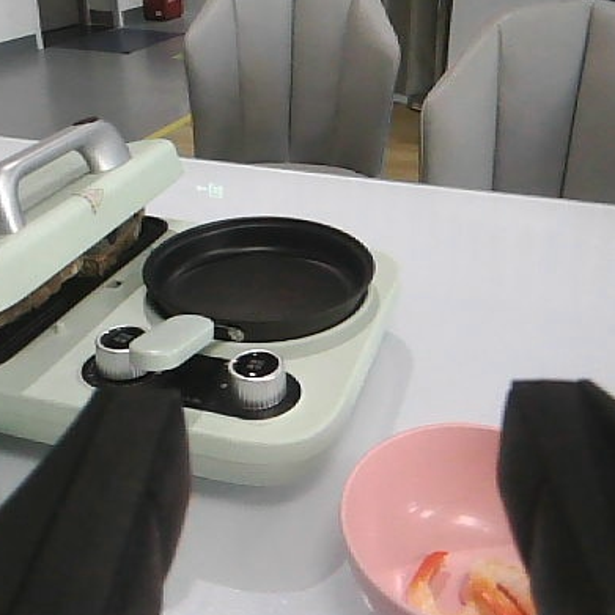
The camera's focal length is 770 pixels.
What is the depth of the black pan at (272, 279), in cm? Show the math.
Real span ≈ 15.6 cm
Edge pixels: (143, 279), (370, 279)
Apparent span = 370 - 143 = 227 px
Depth = focal length · real span / apparent span = 770 · 15.6 / 227 = 52.9 cm
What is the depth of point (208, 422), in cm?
42.1
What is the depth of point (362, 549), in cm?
36.8
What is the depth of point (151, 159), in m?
0.589
